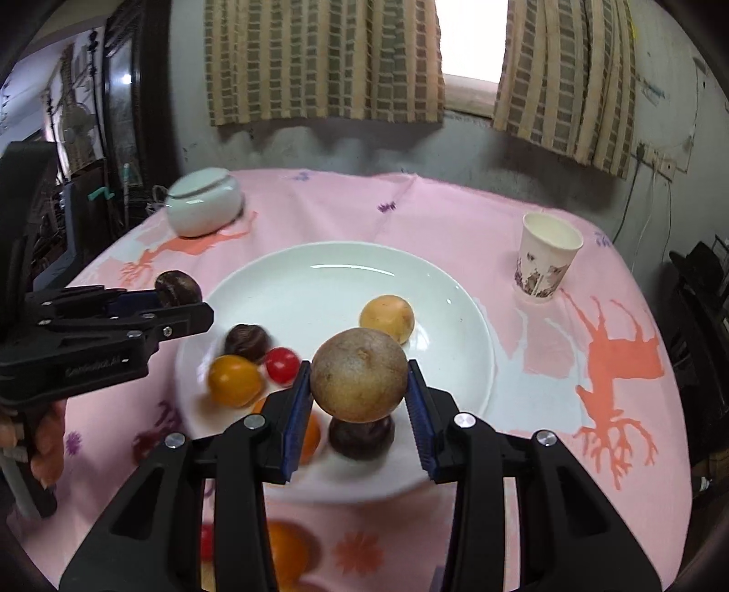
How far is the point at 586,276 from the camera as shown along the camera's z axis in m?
0.292

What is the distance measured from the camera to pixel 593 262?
12.32 inches

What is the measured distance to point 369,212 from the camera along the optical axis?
40.0 centimetres

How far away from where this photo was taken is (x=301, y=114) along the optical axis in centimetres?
81.5

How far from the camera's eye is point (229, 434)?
0.068m

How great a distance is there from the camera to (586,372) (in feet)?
0.628

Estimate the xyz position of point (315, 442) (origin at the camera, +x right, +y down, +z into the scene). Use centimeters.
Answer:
(-2.7, 8.7, 15.1)

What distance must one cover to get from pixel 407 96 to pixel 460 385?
0.769m

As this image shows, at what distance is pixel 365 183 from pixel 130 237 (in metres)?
0.464

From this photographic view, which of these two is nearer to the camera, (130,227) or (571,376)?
(571,376)

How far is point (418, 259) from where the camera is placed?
0.914 ft

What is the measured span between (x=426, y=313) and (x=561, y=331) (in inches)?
5.79

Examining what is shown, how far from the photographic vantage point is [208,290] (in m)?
0.288

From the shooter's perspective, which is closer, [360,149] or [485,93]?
[485,93]

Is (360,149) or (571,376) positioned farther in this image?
(360,149)

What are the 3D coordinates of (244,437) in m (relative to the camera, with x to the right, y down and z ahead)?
(-0.033, 0.040, 0.068)

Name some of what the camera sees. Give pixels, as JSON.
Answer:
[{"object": "fan", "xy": [77, 125]}]

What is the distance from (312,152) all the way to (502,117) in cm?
68.0
